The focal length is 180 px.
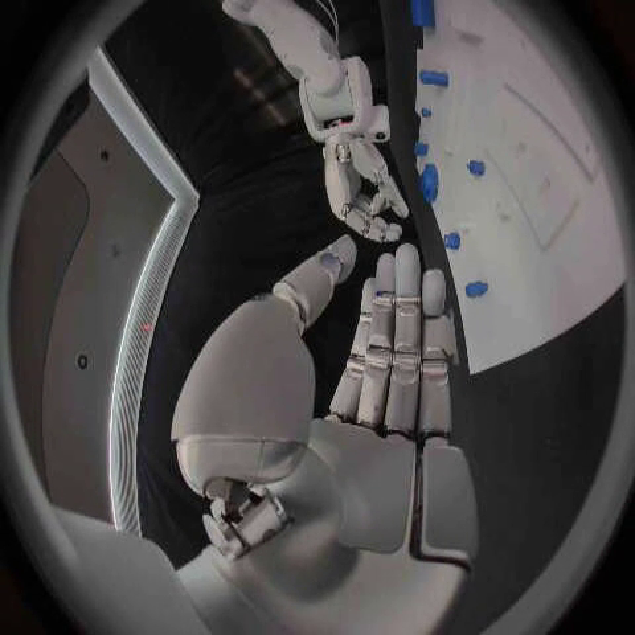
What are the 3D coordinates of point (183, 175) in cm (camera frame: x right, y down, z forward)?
(-130.9, -108.9, 119.7)

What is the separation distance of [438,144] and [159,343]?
169.5 cm

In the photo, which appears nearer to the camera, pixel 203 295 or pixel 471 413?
pixel 471 413

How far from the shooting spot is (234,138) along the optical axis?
3.609 ft

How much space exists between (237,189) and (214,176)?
379mm

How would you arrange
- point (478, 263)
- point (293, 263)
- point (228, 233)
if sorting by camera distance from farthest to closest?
point (228, 233)
point (293, 263)
point (478, 263)

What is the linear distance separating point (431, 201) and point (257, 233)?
38.77 inches

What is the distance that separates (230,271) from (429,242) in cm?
102.3

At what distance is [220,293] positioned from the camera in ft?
3.195

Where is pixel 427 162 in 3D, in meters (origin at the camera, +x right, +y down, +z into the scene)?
(0.214, -0.253, 0.273)

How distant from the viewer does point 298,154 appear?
46.58 inches

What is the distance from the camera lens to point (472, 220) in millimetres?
169

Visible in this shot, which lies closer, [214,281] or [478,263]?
[478,263]

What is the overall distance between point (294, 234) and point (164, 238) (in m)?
1.305

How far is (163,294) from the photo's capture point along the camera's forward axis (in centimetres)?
114.8

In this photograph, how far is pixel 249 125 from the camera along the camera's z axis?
1.032m

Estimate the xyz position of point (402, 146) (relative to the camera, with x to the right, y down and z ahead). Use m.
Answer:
(0.248, -0.421, 0.421)

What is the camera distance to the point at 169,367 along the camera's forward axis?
940 millimetres

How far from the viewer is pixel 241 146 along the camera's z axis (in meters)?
1.159

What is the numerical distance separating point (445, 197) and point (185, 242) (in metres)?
1.873

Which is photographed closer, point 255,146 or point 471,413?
point 471,413

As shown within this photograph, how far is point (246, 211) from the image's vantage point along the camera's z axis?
1138mm

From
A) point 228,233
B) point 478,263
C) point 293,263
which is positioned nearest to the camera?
point 478,263
